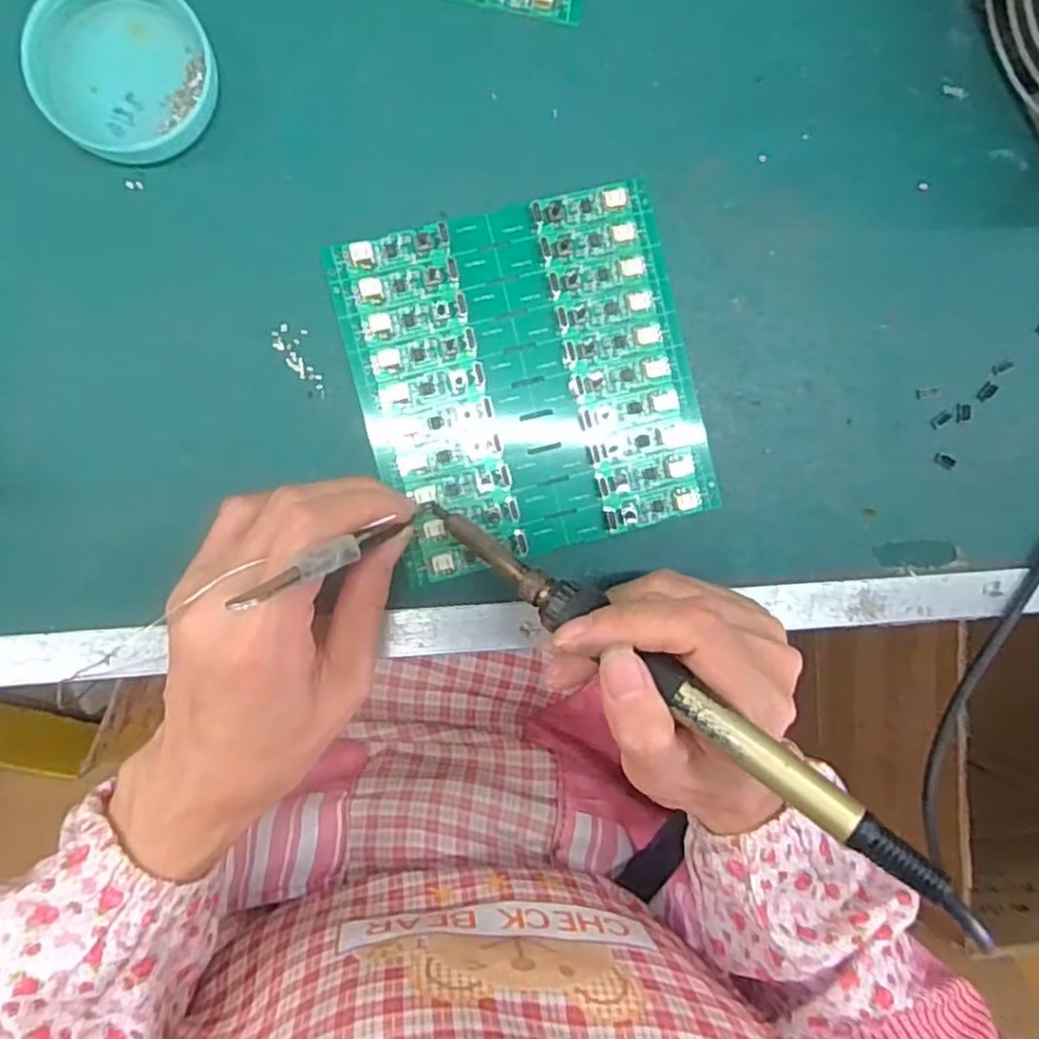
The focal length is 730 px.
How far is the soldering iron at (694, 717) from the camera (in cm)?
24.7
